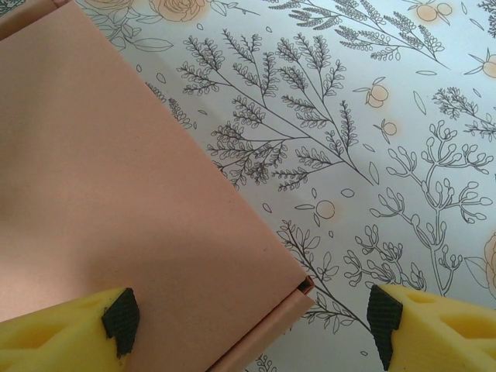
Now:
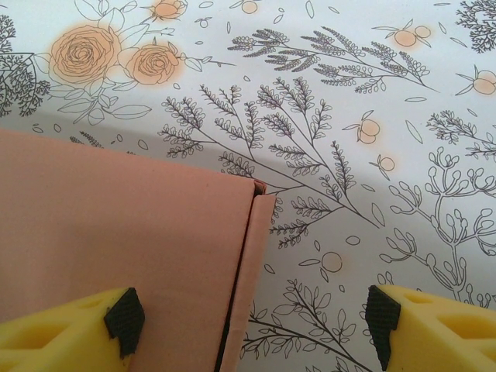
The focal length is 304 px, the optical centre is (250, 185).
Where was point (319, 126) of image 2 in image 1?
[332, 85]
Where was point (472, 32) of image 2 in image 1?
[491, 16]
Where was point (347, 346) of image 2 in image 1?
[328, 284]
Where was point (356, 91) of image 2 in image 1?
[372, 56]
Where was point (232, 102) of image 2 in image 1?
[251, 50]
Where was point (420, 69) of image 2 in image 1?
[435, 44]
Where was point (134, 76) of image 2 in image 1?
[159, 10]
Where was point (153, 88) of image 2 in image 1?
[176, 25]
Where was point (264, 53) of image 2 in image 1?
[289, 7]
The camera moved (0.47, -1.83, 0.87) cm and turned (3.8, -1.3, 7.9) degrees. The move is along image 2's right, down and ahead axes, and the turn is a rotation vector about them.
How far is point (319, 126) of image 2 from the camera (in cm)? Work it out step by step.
Match in image 1: (332, 85)
Lens distortion: small
Without the rotation = (332, 85) rotated by (-3.8, 1.3, -7.9) degrees = (325, 96)
Disparity in y = 96 - 126 = -30 px
Pixels from centre = 96 - 185 = -89 px
Depth = (focal length × move down - pixels from centre × move ahead) / disparity = (304 × (-1.83) - (-89) × 0.87) / (-30) = (-556.32 - (-77.43)) / (-30) = -478.89 / (-30) = 16.0 cm
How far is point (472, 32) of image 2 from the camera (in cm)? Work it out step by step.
Match in image 1: (491, 16)
Lens distortion: small
Without the rotation = (491, 16) rotated by (-3.8, 1.3, -7.9) degrees = (469, 8)
Disparity in y = 8 - 32 = -24 px
Pixels from centre = 8 - 185 = -177 px
Depth = (focal length × move down - pixels from centre × move ahead) / disparity = (304 × (-1.83) - (-177) × 0.87) / (-24) = (-556.32 - (-153.99)) / (-24) = -402.33 / (-24) = 16.8 cm
